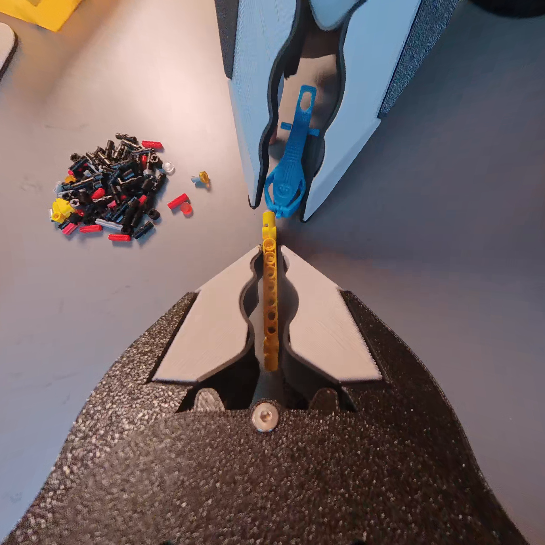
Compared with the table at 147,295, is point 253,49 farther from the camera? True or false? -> False.
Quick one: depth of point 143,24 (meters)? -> 0.214 m.
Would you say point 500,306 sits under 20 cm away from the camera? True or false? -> True.
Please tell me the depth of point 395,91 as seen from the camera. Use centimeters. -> 10.2 cm.
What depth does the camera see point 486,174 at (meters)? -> 0.149 m.
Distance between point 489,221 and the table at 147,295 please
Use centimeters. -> 22.9 cm.
